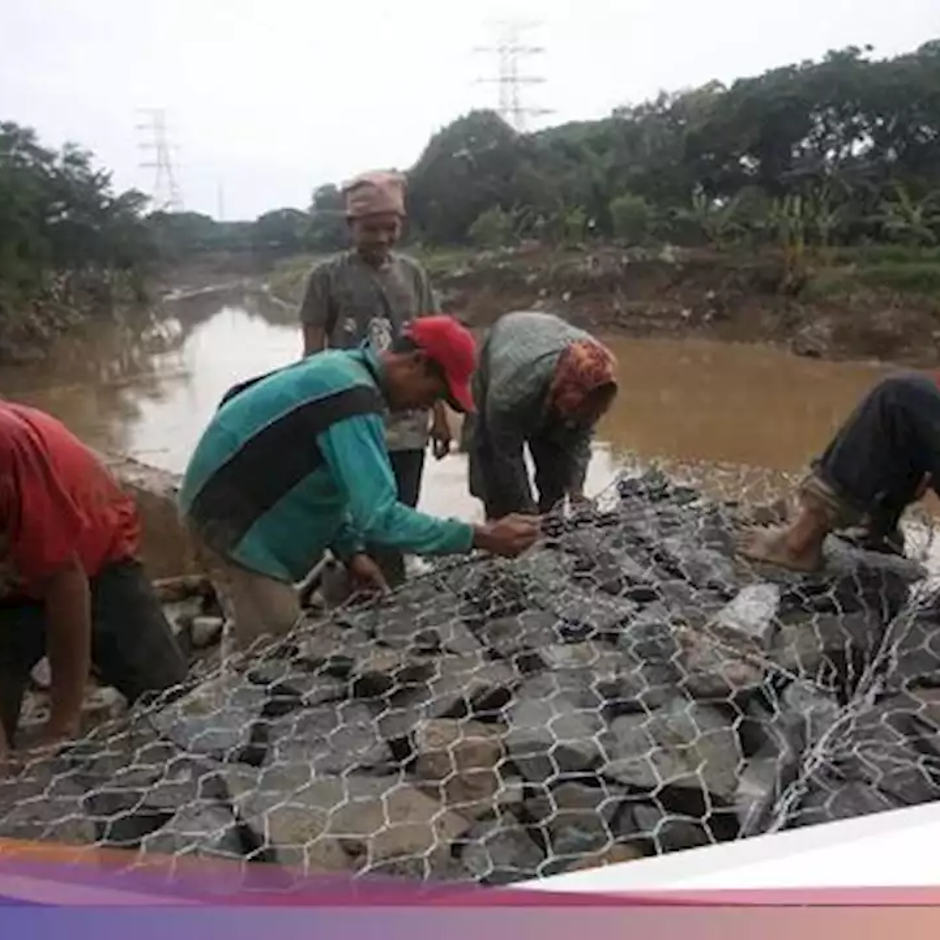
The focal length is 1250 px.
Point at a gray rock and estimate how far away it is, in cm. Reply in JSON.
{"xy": [347, 821], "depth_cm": 157.1}
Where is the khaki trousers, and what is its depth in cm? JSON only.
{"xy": [251, 602], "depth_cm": 242.7}
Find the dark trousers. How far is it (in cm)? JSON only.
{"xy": [114, 644], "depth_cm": 211.4}
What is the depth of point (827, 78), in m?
1.559
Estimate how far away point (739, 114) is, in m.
1.629
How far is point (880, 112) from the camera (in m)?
1.587
